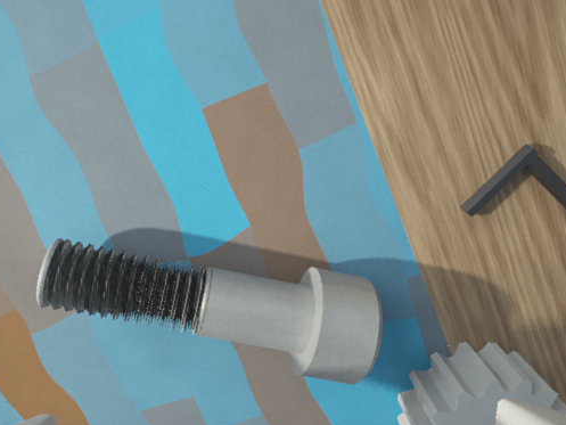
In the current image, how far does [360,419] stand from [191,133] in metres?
0.12

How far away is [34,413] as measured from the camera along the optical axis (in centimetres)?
15.9

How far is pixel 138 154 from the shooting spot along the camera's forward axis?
13.2 centimetres

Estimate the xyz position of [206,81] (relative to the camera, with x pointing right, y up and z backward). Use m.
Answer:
(-0.021, 0.037, -0.127)

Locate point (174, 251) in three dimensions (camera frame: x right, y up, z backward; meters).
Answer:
(-0.034, -0.012, -0.144)

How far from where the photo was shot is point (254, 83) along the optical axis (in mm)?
129

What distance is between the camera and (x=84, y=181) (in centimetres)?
13.2

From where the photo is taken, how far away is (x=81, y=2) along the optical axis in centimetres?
11.6

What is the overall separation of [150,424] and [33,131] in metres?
0.11

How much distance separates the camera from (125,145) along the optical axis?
0.13 metres

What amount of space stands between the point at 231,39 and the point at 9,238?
0.294ft

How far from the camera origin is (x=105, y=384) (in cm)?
15.8

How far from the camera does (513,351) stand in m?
0.17
